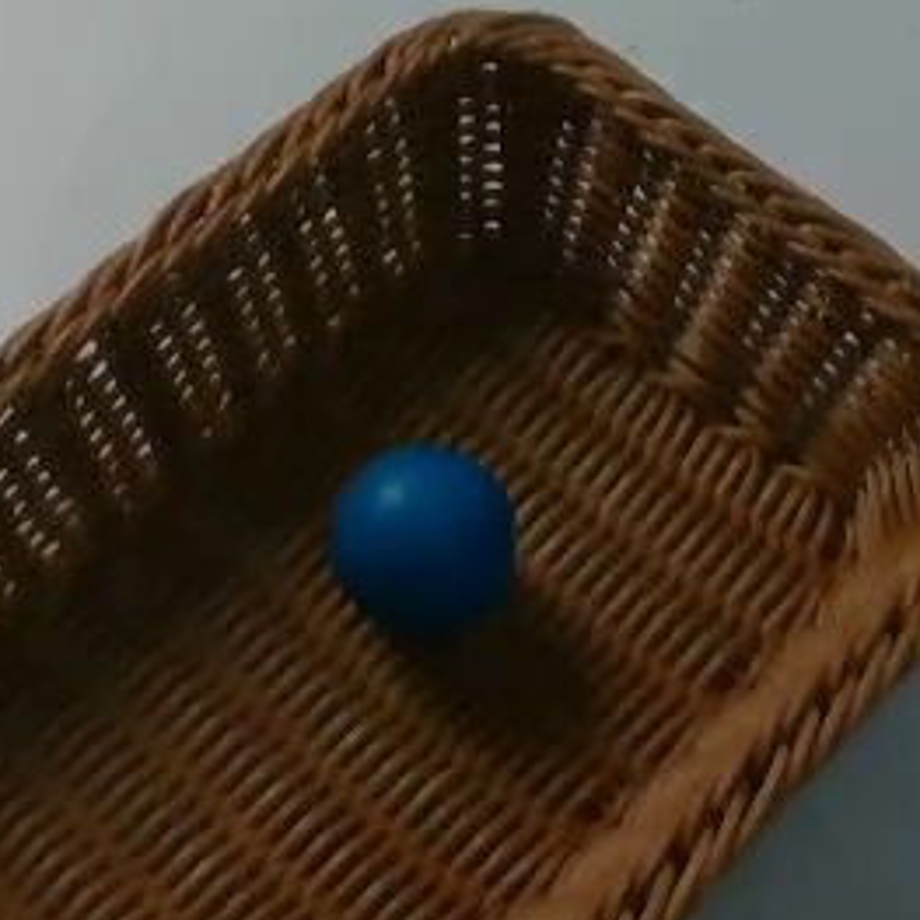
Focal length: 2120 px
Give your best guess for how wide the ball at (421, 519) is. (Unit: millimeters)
43 mm

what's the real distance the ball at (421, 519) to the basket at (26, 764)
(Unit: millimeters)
108 mm

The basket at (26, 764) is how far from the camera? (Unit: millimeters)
492 mm

